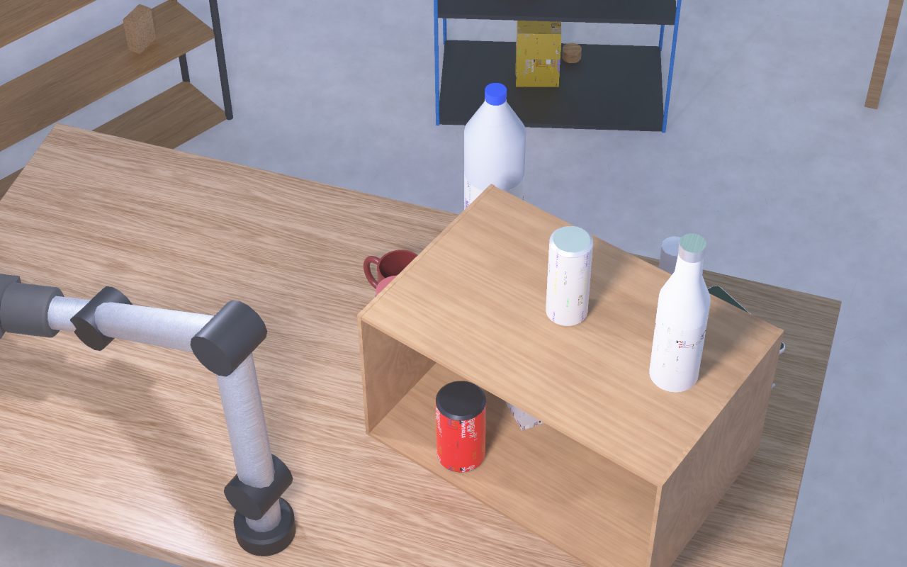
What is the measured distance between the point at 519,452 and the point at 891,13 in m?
1.827

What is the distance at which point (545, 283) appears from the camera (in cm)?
213.1

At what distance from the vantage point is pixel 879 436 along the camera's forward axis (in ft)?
10.486

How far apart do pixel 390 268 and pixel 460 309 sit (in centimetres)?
32.3

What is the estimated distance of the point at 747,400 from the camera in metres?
2.076

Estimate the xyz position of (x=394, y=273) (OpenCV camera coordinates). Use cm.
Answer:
(-8.6, -1.5, 241.5)

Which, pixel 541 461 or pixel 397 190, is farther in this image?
pixel 397 190

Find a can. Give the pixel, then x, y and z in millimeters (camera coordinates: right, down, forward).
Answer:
[460,426], at (10, 186, 2149)

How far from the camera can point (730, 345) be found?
2.059m

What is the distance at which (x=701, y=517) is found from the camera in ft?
7.065

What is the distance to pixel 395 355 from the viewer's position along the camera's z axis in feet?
7.320

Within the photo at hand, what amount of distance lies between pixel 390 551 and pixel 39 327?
56.0 cm

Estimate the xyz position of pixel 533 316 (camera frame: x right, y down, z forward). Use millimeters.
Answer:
(102, 42, 2094)

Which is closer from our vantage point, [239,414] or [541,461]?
[239,414]

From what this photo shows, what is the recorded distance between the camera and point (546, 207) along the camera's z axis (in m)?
3.623

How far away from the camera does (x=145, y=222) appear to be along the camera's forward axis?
2.558 meters

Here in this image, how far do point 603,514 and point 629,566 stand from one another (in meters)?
0.086

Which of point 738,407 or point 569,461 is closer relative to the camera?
point 738,407
